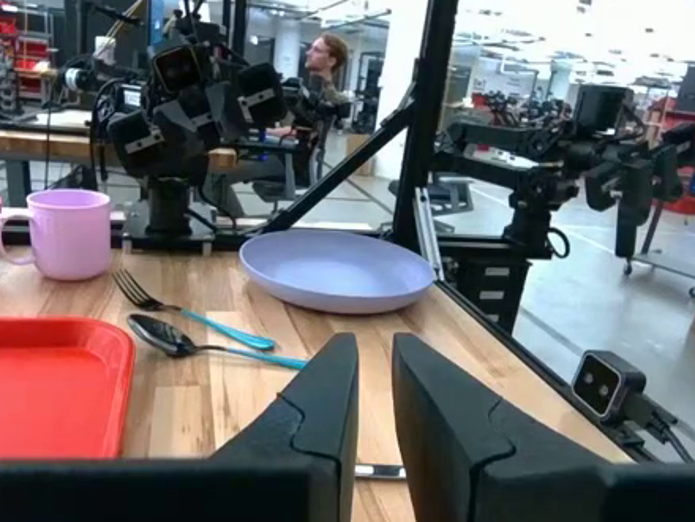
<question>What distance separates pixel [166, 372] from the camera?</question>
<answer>Approximately 0.428 meters.</answer>
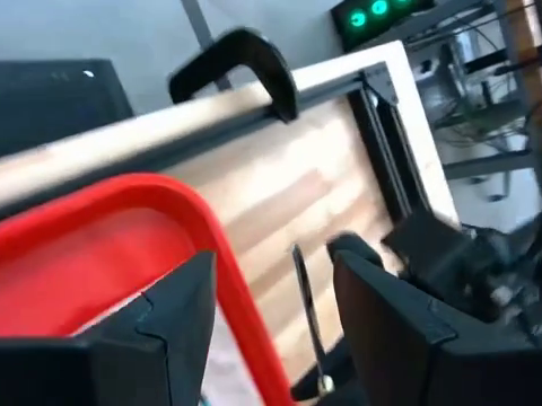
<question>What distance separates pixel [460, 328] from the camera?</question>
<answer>Approximately 0.064 meters.</answer>
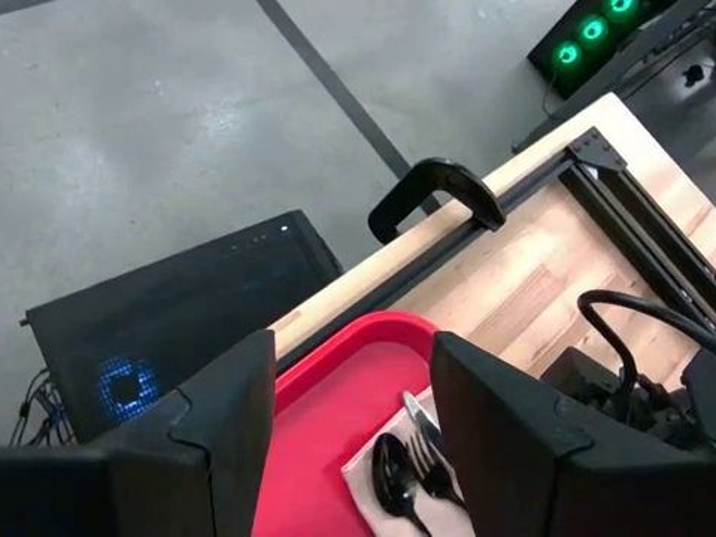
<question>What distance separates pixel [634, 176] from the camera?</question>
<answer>Approximately 0.618 meters.</answer>
